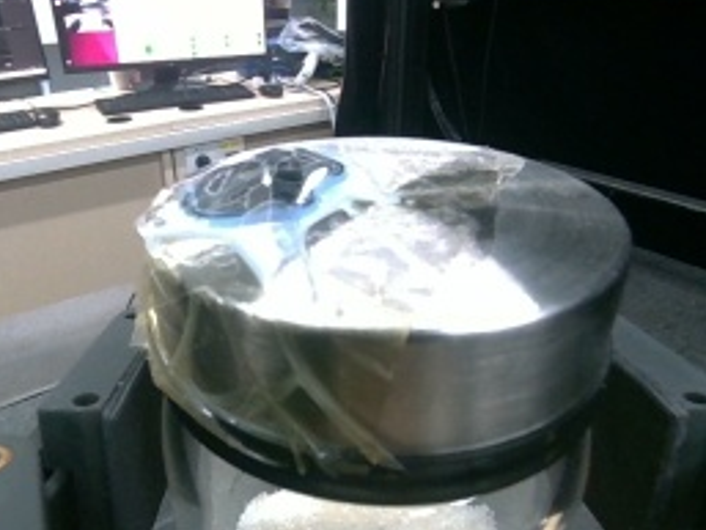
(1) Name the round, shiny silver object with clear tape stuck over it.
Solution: A metal jar lid.
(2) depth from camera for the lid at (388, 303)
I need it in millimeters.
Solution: About 61 mm.
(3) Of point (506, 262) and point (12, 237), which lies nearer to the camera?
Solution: Point (506, 262).
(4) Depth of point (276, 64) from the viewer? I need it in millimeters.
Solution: About 1968 mm.
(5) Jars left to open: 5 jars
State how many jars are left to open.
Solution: 5 jars
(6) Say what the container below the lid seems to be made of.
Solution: It seems to be made of clear glass or plastic.
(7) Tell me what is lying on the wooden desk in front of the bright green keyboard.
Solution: The keyboard is black, not green.
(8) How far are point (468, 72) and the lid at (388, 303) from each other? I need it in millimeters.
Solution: About 1397 mm.
